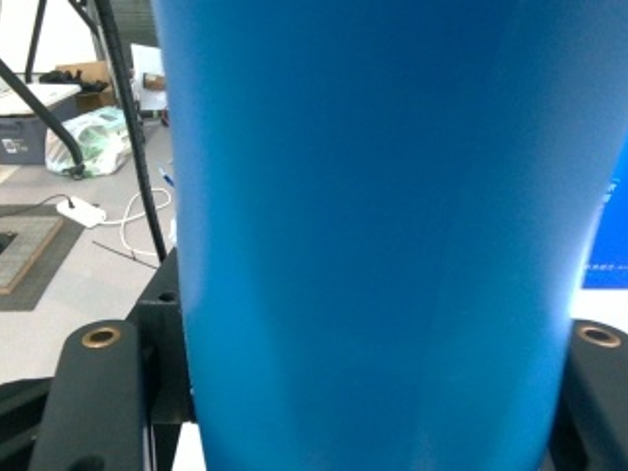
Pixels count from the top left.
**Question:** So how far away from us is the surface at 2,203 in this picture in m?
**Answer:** 1.80

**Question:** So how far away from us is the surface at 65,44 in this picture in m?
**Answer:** 3.04

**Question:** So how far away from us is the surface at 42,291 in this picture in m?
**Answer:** 1.35

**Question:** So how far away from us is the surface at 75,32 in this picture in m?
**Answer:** 3.02

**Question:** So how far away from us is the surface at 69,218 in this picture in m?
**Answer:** 1.71

